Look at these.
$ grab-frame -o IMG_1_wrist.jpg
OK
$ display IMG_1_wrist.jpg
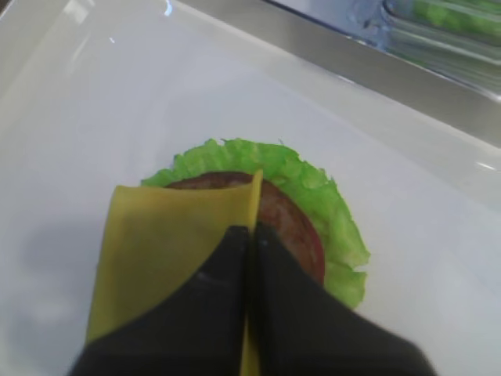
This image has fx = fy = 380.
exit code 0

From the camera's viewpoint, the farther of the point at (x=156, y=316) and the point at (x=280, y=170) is the point at (x=280, y=170).
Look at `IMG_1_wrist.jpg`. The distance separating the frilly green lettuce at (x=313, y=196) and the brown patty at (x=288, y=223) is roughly 0.9 in.
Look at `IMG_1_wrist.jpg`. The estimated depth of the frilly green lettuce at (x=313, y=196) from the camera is 6.6 in.
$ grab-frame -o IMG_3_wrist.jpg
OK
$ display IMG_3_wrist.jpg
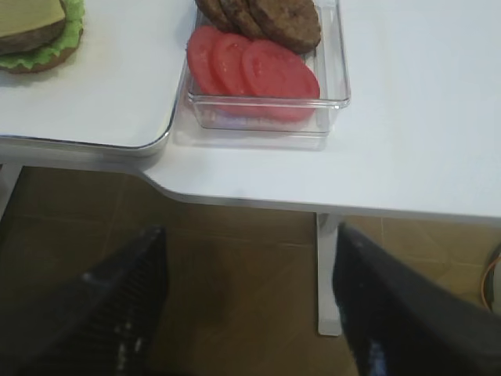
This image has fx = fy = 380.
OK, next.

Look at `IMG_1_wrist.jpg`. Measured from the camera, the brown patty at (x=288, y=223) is 5.9 in away.
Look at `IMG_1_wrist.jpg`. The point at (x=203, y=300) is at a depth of 2.9 in.
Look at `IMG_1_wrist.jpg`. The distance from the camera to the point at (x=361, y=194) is 7.4 in.
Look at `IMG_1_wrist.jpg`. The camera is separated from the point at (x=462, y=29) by 6.0 in.
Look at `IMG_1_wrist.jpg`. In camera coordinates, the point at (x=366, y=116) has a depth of 7.8 in.
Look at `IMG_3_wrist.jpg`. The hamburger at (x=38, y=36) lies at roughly 13.6 in from the camera.
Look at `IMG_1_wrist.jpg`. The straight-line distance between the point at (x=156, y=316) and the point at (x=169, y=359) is 0.7 in.
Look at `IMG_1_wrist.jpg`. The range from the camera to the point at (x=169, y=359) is 2.0 in.
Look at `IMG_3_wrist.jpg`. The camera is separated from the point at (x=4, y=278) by 48.0 in.
